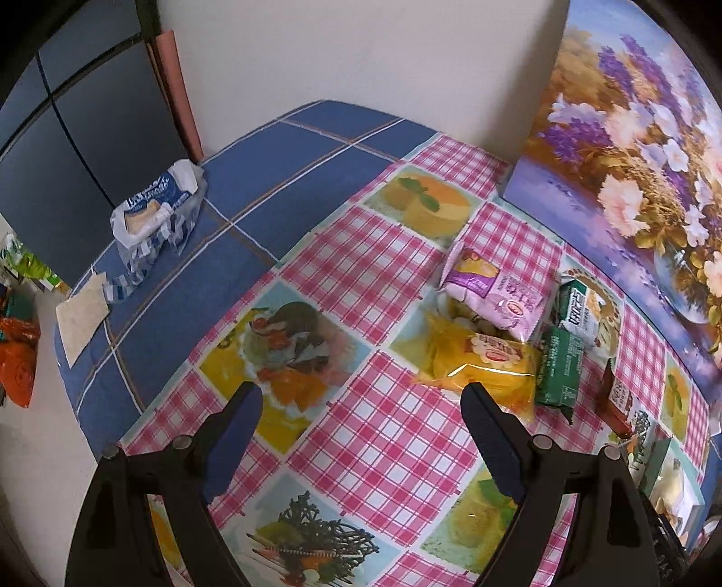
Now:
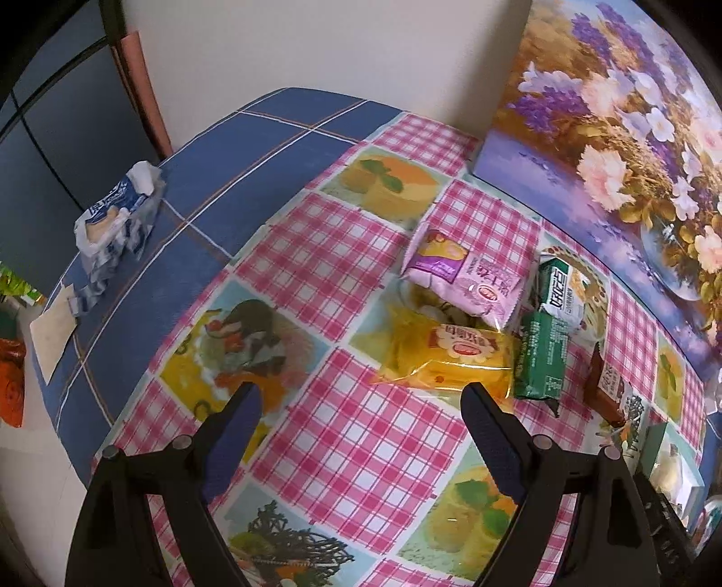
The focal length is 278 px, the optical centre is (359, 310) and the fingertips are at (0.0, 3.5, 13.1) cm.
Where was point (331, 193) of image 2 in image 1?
[374, 208]
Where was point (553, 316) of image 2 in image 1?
[571, 332]
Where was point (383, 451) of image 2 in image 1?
[415, 447]
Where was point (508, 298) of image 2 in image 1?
[532, 314]
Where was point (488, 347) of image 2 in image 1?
[514, 356]
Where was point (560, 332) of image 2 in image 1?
[577, 347]
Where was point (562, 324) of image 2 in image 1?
[579, 340]
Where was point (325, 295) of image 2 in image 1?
[368, 302]
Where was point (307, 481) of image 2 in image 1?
[342, 473]
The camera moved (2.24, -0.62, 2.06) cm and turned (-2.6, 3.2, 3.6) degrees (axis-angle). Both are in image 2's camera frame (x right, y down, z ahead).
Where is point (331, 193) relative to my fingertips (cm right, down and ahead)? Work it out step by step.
In image 1: (374, 208)
Lens distortion: too large to triangulate
Depth: about 28.9 cm
Right of the camera: about -3.1 cm
Down from the camera: about -13.0 cm
From the fingertips = (right, down, depth) - fingertips = (-3.1, -13.0, 28.9) - (0.0, 3.5, 13.1) = (-3.1, -16.5, 15.8) cm
Would closing now pinch that exact spot? no
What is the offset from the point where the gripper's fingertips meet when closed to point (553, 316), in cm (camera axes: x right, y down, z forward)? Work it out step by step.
In image 1: (571, 332)
Lens distortion: too large to triangulate
Depth: about 20.9 cm
Right of the camera: about 17.7 cm
Down from the camera: about 0.5 cm
From the fingertips = (right, down, depth) - fingertips = (17.7, 0.5, 20.9) - (0.0, 3.5, 13.1) = (17.7, -3.0, 7.8) cm
Would closing now pinch that exact spot? no
